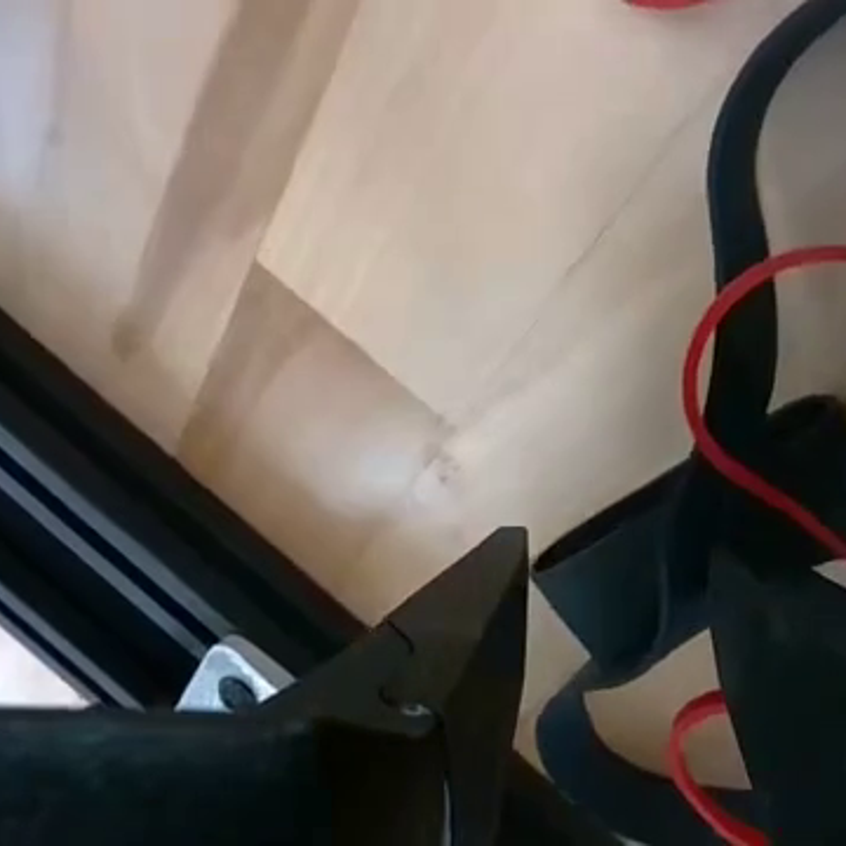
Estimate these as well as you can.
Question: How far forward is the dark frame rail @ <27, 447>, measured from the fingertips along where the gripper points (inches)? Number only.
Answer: 1.6

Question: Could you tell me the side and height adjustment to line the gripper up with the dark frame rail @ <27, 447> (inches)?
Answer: left 4.3, up 0.1

